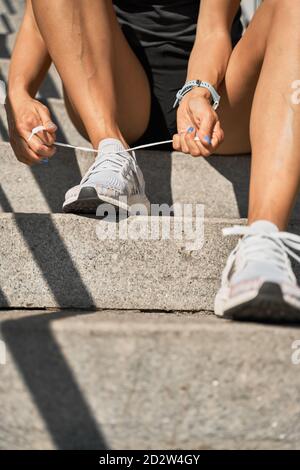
**What's the length of the vector from the white shoelace at pixel 94,150 to the white sneaker at pixel 109,182?**
0.5 ft

**What's the distance to the silver bracelet from the camera position?**
6.1 ft

**Tell me the distance from the viewpoint to the white sneaker at pixel 109,182.**
5.7 ft

**So how far away from us is the shoe sole at pixel 96,201 in this picture?**
5.6 ft

**Quick check: how far is the shoe sole at pixel 96,201 from the silver bracelet at pixel 198,85?**
1.1 ft

**Between the point at 251,63 and the point at 4,274, what's the distance?**
2.0 ft

**I want to know how far the white shoelace at pixel 94,150 is from the camera.**
6.1 ft

